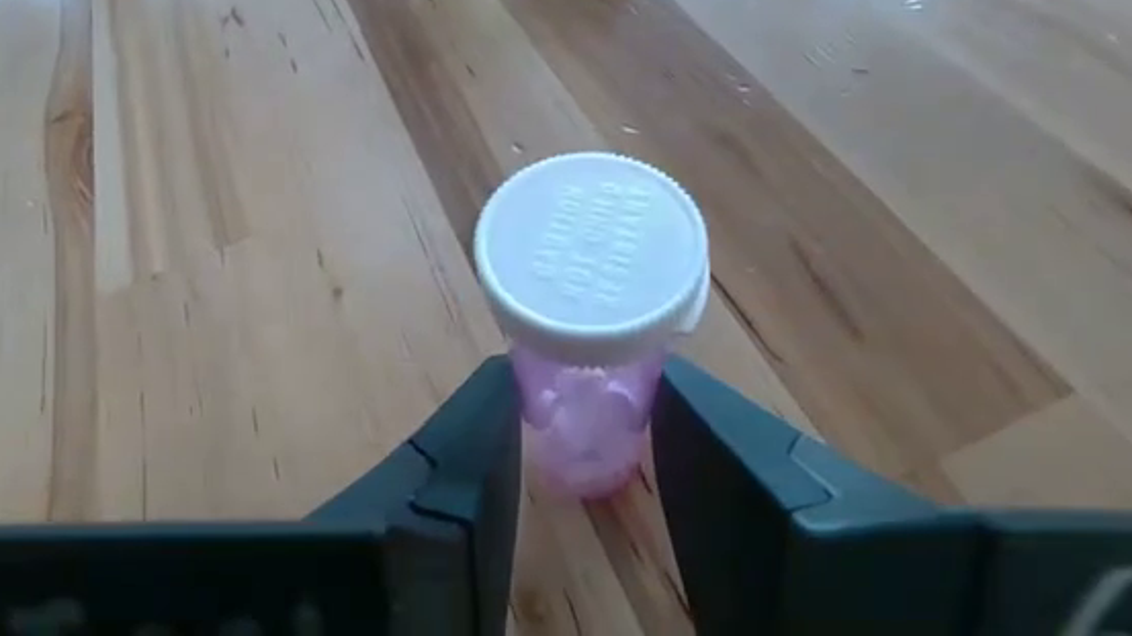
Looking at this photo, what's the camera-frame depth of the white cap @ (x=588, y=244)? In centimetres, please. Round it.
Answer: 7 centimetres
